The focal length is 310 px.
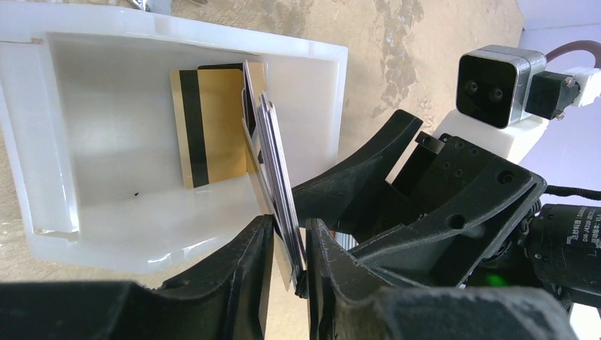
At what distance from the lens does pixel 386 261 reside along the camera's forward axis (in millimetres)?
150

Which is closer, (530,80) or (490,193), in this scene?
(490,193)

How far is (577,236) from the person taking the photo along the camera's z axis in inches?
7.35

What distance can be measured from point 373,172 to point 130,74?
17.0 cm

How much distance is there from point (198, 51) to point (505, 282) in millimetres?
278

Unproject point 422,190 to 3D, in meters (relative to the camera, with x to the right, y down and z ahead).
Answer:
(0.077, 0.012, 0.198)

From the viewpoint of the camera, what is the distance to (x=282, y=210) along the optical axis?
13.4cm

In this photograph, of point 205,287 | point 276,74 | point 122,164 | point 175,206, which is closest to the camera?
point 205,287

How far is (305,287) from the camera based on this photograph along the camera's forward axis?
134 mm

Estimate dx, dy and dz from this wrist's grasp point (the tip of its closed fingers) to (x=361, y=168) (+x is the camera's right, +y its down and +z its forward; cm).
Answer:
(4.5, -2.7, 5.3)

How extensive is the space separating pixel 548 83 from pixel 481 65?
0.118 ft

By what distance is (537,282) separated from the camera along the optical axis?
0.205 m

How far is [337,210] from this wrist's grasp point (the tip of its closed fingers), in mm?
67

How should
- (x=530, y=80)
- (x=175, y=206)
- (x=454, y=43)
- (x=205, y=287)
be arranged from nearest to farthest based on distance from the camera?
(x=205, y=287)
(x=530, y=80)
(x=175, y=206)
(x=454, y=43)

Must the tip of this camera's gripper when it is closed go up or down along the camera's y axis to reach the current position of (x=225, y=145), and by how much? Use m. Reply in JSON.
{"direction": "up", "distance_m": 0.045}

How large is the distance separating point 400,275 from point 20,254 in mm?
217

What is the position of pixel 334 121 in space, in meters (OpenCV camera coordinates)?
(0.032, -0.055, 0.327)

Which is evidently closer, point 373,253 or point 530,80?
point 373,253

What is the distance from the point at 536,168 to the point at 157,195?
0.881 meters

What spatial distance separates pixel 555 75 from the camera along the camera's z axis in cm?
16.5

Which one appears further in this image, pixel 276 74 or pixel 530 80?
pixel 276 74

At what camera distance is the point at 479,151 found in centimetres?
17.8

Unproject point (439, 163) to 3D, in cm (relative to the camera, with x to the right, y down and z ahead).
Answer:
(8.6, -0.6, 19.5)

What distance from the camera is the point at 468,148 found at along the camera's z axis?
0.184 m

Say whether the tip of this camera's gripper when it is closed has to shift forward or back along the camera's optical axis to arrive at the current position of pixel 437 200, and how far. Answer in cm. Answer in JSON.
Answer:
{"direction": "forward", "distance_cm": 4.1}

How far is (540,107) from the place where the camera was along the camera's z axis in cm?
17.2

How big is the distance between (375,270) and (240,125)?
153 millimetres
